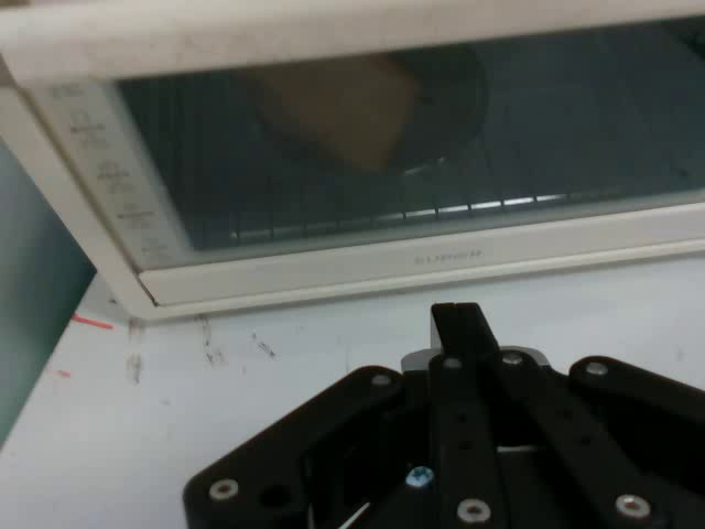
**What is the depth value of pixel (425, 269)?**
~45.5 cm

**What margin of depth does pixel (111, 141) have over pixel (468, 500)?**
~22.4 cm

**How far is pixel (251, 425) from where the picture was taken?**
~43.2 cm

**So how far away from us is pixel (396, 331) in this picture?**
~46.8 cm

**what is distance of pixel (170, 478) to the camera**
~41.6 cm

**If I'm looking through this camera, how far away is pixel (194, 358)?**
~46.5 cm

